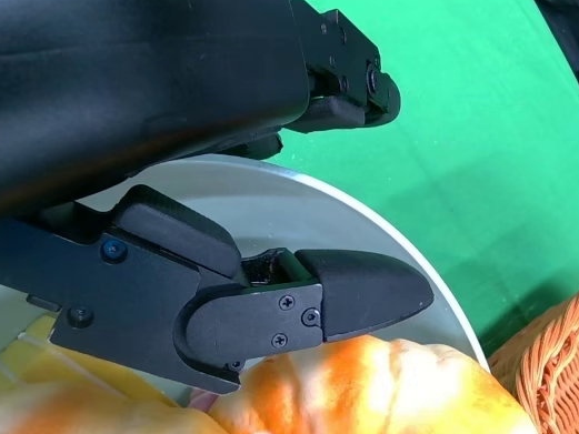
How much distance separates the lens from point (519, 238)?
315mm

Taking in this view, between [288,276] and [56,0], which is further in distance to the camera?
[288,276]

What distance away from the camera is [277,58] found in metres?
0.10

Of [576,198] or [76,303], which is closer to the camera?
[76,303]

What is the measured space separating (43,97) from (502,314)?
30.0cm

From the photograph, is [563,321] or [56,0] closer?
[56,0]

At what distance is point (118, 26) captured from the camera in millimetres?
72

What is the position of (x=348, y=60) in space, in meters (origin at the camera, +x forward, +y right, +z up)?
(0.138, 0.019, 0.050)

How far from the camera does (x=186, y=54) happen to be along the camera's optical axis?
0.08m

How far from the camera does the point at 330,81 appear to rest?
0.429ft

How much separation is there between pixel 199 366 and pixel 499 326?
0.25 metres

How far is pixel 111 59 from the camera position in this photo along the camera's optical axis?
0.07 m

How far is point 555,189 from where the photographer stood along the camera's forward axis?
0.35 meters

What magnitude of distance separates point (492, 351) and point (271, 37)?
25.9 centimetres

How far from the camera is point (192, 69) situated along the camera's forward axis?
0.08 meters

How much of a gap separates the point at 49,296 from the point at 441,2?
0.37 m

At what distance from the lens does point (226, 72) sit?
0.09 metres

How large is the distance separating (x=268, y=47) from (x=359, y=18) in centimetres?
24.9

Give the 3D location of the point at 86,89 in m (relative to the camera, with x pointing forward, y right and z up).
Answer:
(0.069, -0.031, 0.019)

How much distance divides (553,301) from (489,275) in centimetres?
6.6

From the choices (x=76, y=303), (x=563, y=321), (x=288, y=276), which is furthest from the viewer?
(x=563, y=321)

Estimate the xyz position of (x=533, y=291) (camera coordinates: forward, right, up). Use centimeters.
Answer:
(30.5, 18.0, -5.5)

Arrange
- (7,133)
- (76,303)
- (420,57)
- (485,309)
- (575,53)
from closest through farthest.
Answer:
1. (7,133)
2. (76,303)
3. (485,309)
4. (420,57)
5. (575,53)
